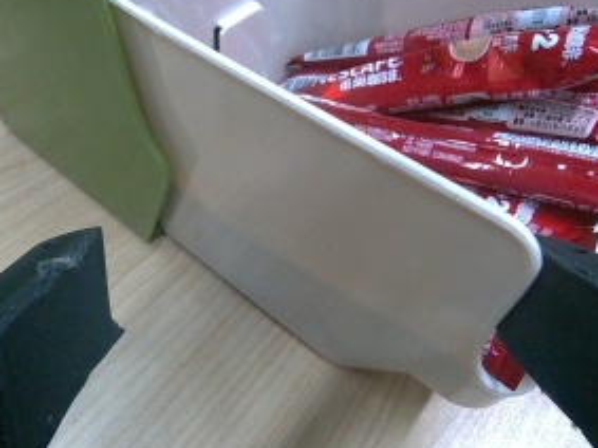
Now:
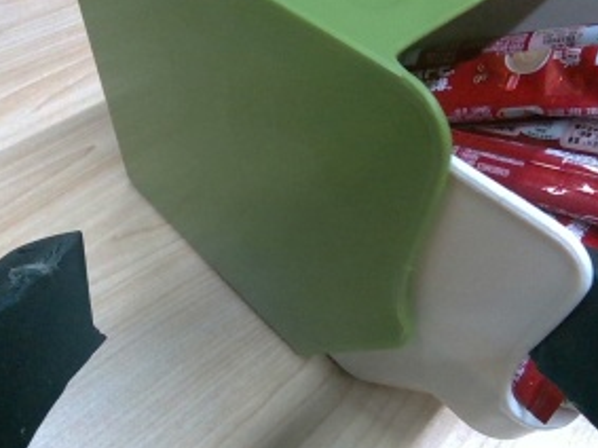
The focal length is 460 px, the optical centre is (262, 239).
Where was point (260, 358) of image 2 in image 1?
[116, 250]
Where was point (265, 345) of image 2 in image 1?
[120, 240]
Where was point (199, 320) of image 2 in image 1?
[64, 227]
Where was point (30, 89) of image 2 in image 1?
out of view
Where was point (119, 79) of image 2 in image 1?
out of view
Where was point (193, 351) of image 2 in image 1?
hidden
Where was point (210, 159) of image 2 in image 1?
[26, 68]
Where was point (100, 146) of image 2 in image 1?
out of view
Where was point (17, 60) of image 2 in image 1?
out of view
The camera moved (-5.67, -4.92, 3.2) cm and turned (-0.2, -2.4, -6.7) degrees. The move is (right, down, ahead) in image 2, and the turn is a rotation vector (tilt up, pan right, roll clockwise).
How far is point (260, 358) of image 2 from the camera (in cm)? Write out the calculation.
Match in image 1: (116, 250)
Lens distortion: small
Corrected for the turn = (116, 250) rotated by (0.2, 2.4, 6.7) degrees = (137, 232)
Shift in y = 232 - 358 = -126 px
Pixels from centre = 232 - 239 = -7 px
Depth = (focal length * move down - pixels from centre * move ahead) / shift = (460 * (-4.92) - (-7) * 3.2) / (-126) = (-2263.2 - (-22.4)) / (-126) = -2240.8 / (-126) = 17.8 cm
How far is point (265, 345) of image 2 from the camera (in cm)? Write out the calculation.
Match in image 1: (120, 240)
Lens distortion: small
Corrected for the turn = (120, 240) rotated by (0.2, 2.4, 6.7) degrees = (142, 223)
Shift in x = 142 - 265 = -123 px
Pixels from centre = 142 - 262 = -120 px
Depth = (focal length * move right - pixels from centre * move ahead) / shift = (460 * (-5.67) - (-120) * 3.2) / (-123) = (-2608.2 - (-384)) / (-123) = -2224.2 / (-123) = 18.1 cm
